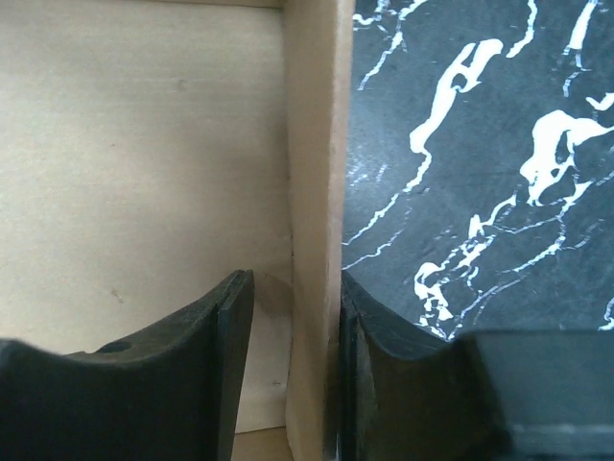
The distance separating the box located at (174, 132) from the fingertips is 6.8 cm.
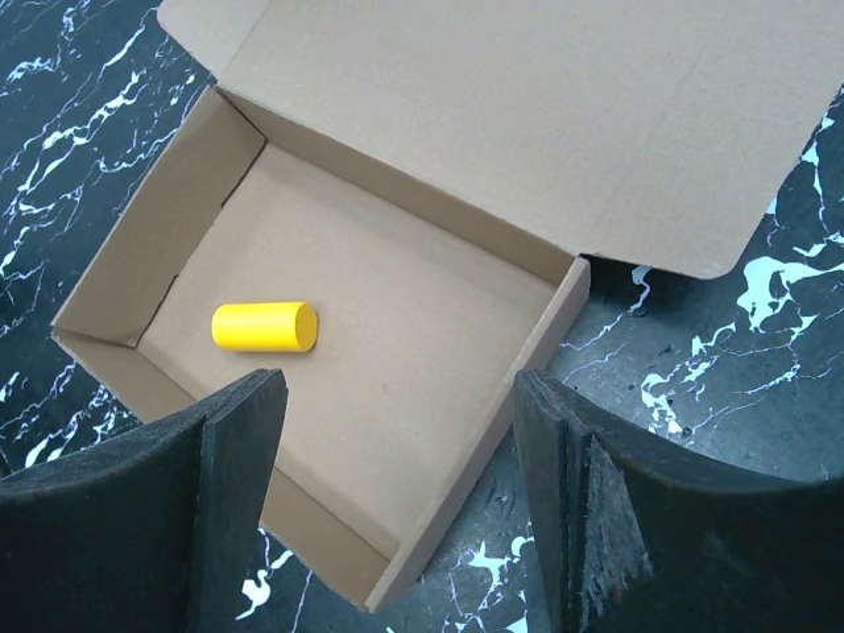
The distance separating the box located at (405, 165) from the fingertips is 15.4 cm.
